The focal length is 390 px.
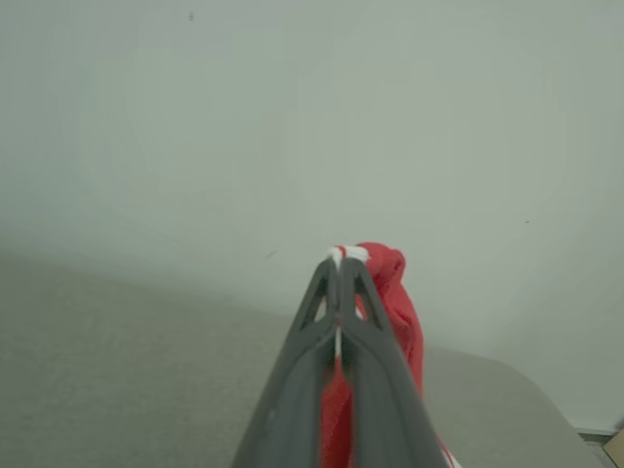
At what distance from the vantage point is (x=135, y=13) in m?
0.42

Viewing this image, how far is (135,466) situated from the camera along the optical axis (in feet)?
0.79

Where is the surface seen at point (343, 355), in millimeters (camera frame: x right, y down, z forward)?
(7, 25, 79)

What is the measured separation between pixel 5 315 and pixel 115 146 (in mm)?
241

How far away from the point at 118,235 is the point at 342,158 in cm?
31.2

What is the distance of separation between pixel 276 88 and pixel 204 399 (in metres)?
0.35

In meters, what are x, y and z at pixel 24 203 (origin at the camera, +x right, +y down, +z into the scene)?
(-0.347, -0.037, 0.481)

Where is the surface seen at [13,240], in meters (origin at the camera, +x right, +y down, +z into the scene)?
(-0.374, 0.009, 0.496)

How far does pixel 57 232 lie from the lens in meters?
0.50

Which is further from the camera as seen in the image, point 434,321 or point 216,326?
point 434,321

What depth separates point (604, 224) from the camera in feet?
2.20

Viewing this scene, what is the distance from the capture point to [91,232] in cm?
51.1

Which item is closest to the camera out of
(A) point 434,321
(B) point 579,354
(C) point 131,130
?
(C) point 131,130

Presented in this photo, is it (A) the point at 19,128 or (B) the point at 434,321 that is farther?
(B) the point at 434,321

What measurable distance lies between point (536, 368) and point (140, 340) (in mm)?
835

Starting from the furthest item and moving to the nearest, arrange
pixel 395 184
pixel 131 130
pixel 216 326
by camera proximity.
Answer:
pixel 395 184
pixel 131 130
pixel 216 326

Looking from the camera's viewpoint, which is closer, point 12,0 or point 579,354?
point 12,0

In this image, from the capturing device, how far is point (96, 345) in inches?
12.20

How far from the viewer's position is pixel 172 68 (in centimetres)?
45.0

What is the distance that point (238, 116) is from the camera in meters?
0.48

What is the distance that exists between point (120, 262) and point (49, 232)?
0.09m

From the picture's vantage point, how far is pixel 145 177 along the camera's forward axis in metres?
0.49

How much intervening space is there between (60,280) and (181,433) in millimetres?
189
